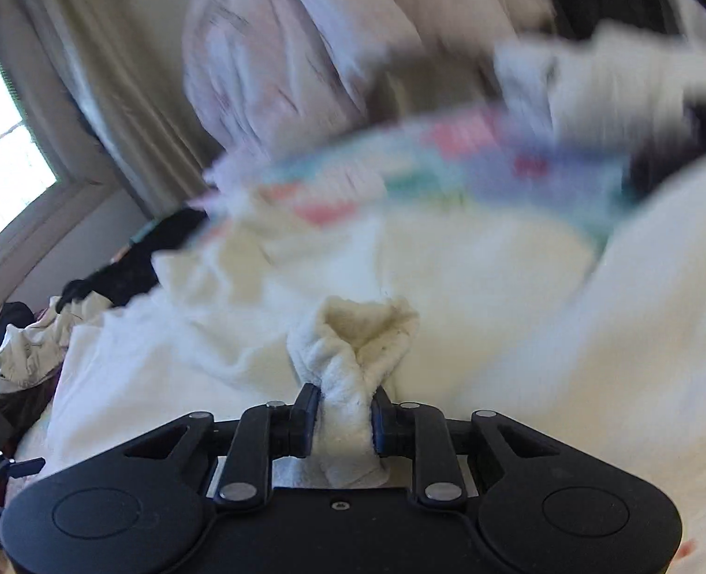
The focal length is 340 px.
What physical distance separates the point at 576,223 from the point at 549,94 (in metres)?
0.16

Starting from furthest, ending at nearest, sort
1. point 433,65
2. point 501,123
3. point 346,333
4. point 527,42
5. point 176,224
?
1. point 433,65
2. point 176,224
3. point 501,123
4. point 527,42
5. point 346,333

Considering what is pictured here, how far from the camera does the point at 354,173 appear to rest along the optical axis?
1.461ft

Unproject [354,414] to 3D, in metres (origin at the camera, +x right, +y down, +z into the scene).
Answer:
(0.001, 0.041, 0.106)

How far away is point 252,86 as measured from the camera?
24.49 inches

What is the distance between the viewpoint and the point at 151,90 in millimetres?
1030

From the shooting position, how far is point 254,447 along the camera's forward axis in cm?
7.0

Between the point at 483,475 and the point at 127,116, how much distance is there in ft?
4.46

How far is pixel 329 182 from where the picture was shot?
0.46 m

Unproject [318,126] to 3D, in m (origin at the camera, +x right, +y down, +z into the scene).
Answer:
(-0.064, -0.312, 0.618)

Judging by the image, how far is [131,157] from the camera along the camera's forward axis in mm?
959

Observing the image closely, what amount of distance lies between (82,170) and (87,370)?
115.2cm

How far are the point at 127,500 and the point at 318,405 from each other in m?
0.07

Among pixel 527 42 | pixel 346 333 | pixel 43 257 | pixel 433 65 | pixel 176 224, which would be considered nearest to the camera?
pixel 346 333

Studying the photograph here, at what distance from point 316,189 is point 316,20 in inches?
15.20

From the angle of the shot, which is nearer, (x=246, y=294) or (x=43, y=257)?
(x=246, y=294)

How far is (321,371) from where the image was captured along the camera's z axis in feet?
0.41

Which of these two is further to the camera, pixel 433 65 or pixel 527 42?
pixel 433 65

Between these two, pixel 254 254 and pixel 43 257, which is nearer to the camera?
pixel 254 254

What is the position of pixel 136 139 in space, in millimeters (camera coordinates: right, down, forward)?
(-746, -535, 961)

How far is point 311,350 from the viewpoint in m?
0.13

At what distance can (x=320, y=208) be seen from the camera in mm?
399
